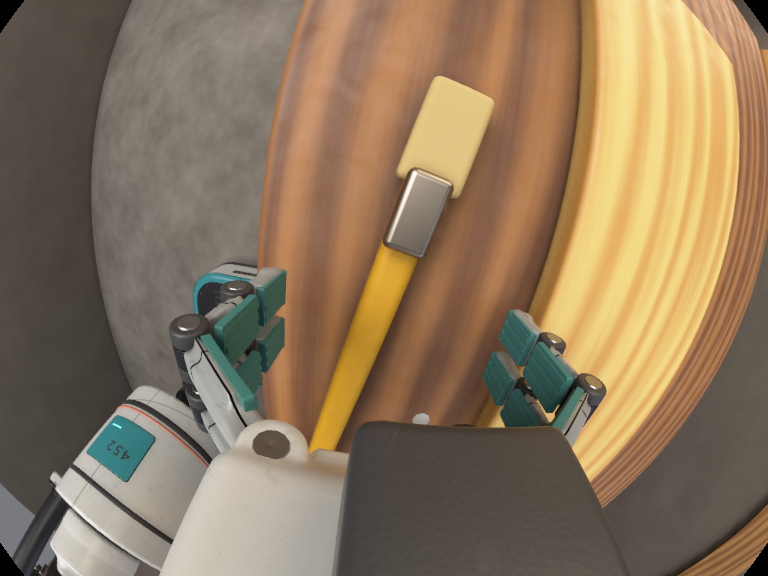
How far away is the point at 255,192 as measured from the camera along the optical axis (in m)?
0.907

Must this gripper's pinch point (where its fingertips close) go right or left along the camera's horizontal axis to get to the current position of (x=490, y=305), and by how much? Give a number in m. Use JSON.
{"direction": "right", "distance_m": 0.076}

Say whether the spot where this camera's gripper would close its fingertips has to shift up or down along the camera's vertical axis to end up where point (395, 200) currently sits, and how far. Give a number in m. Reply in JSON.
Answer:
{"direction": "up", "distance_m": 0.076}

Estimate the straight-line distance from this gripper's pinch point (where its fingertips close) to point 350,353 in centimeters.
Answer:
6.2

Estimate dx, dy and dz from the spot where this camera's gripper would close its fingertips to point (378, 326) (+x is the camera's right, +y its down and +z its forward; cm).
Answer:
(-0.9, 0.4, 3.9)

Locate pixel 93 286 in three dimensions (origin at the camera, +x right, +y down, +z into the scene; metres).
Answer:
(-1.731, -0.009, 1.001)

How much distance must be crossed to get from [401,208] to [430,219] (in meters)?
0.017

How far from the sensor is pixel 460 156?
141 millimetres

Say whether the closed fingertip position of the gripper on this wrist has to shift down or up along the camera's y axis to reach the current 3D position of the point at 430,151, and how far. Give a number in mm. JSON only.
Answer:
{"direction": "up", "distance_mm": 98}

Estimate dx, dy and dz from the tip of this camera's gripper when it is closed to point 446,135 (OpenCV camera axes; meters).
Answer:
(0.029, -0.108, -0.012)

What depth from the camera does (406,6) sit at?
0.121 meters

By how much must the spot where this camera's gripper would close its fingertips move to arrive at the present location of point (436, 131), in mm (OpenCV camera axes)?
(24, -110, -12)

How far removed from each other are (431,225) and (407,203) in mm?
18

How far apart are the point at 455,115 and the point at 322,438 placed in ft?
0.919

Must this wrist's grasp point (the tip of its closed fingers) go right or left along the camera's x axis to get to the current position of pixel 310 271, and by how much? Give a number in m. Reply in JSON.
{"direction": "left", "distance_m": 0.058}

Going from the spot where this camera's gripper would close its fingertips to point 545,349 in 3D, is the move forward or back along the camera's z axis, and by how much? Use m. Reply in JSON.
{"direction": "back", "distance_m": 0.043}

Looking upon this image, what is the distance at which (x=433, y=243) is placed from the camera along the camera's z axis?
186 mm

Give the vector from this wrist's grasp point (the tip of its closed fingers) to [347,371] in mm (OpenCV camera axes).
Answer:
(-33, 41, 54)

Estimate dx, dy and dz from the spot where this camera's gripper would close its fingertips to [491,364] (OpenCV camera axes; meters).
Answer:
(0.058, 0.022, 0.002)

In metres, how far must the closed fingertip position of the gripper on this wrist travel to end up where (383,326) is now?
0.041
